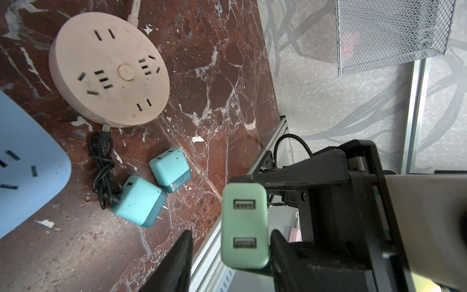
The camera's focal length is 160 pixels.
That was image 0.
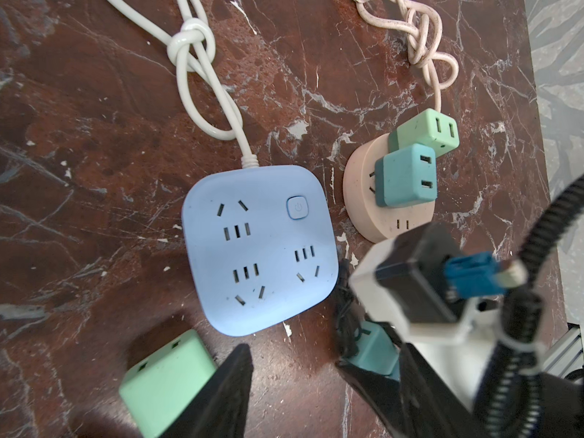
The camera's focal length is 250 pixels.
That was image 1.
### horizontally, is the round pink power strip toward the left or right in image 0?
Left.

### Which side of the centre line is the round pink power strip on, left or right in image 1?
Right.

